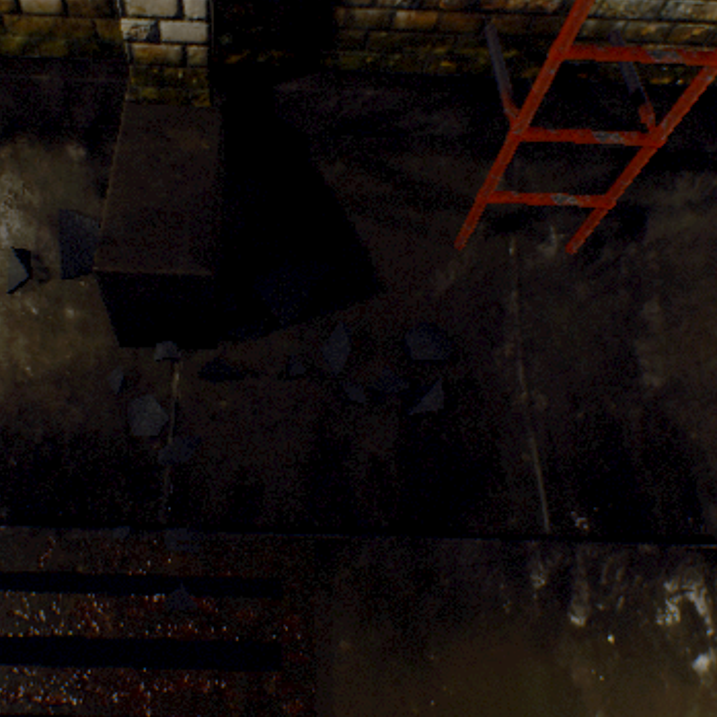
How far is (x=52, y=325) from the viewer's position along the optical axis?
2.27 metres

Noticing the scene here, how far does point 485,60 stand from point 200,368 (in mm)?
1507

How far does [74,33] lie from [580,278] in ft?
6.75

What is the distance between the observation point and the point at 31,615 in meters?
2.07

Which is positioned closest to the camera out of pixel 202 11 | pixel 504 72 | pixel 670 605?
pixel 202 11

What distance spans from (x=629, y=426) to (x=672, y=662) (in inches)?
28.3

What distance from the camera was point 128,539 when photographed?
2188 millimetres

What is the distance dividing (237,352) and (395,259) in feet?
2.26

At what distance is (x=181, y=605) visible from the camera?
2.14 m

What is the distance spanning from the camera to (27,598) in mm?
2086

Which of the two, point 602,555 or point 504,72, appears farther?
point 602,555

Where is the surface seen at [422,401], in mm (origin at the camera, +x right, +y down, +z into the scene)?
(202, 127, 2347)

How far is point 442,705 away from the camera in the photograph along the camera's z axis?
2.23 m

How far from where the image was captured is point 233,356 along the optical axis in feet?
7.73

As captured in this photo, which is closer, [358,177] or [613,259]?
[358,177]

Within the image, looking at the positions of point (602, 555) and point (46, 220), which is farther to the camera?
point (602, 555)

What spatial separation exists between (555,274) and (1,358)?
2.06 meters

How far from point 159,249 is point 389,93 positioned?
1.03 m

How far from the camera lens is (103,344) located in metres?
2.28

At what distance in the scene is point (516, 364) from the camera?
99.6 inches

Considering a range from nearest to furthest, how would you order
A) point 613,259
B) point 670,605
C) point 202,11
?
point 202,11 < point 670,605 < point 613,259

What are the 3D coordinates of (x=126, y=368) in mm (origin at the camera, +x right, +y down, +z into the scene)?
(-829, 29, 2279)

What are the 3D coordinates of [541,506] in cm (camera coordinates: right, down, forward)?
(58, 46, 239)
